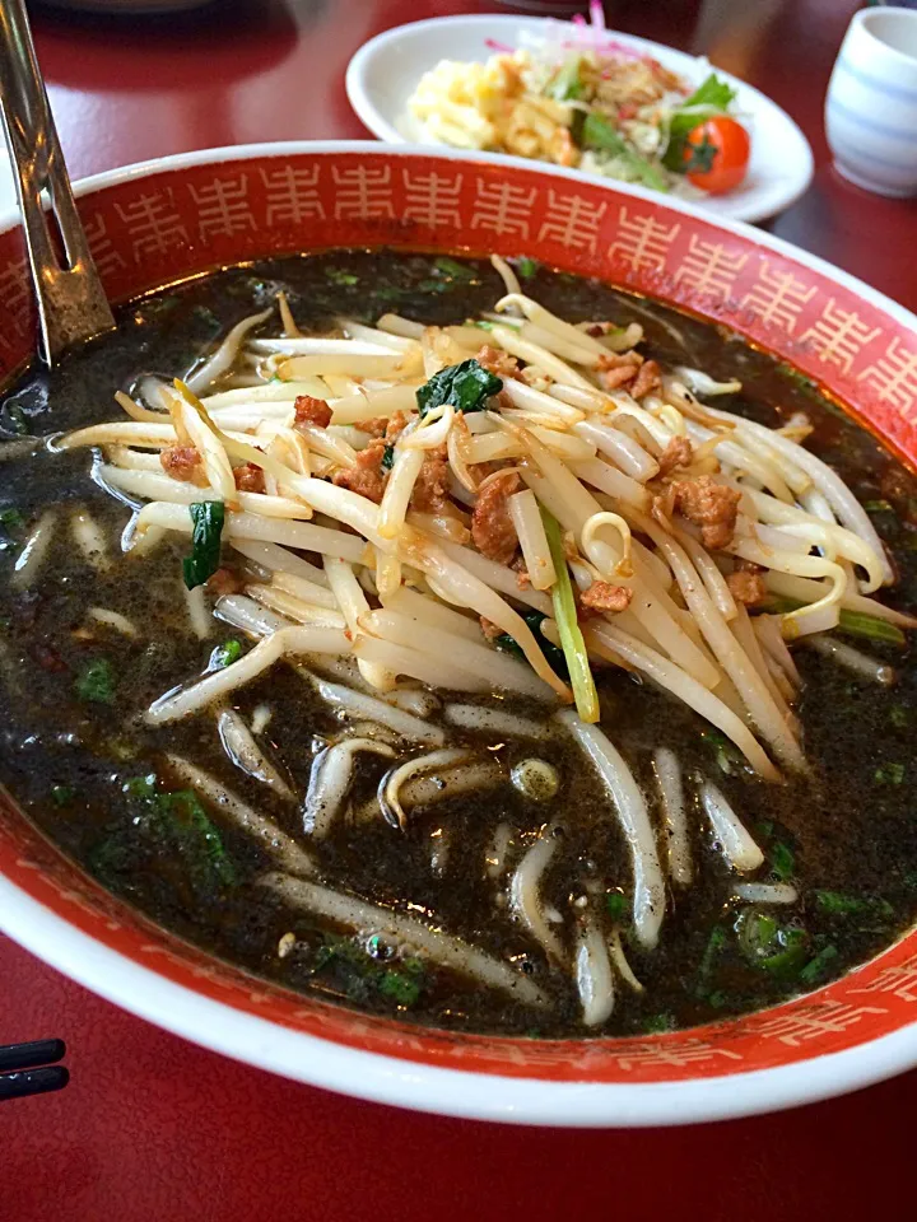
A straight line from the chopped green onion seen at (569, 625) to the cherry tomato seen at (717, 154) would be 248 millimetres long.
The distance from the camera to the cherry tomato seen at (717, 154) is 457 millimetres.
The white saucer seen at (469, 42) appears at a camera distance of 516 millimetres.
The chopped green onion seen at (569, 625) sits 279 millimetres from the camera.
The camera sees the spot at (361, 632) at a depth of 277 millimetres.
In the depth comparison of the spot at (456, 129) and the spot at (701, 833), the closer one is the spot at (701, 833).
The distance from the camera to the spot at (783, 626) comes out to 296 millimetres.
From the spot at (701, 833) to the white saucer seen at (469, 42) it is 365 millimetres.
